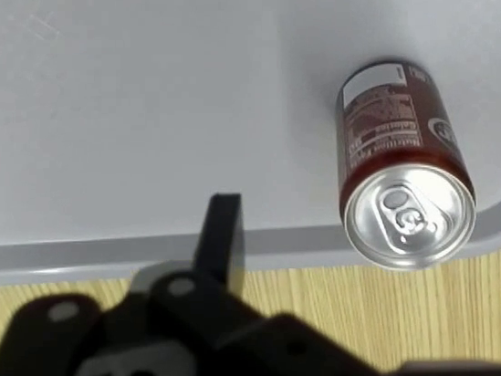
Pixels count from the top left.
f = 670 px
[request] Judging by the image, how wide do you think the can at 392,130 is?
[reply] Roughly 5.4 cm
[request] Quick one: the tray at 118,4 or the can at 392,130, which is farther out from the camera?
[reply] The tray
